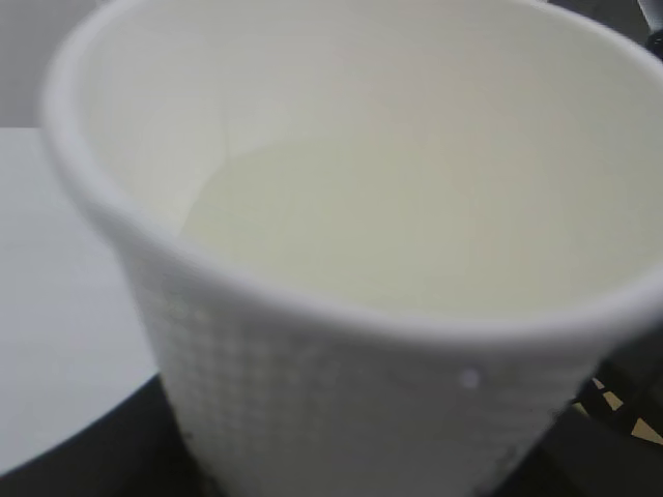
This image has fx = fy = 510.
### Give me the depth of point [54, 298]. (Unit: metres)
0.384 m.

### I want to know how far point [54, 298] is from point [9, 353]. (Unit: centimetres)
5.8 cm.

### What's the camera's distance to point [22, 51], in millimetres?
585 mm.

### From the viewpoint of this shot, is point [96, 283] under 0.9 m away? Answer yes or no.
Yes.

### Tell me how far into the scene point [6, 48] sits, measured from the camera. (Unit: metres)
0.576 m.

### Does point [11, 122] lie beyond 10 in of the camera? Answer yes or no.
Yes.

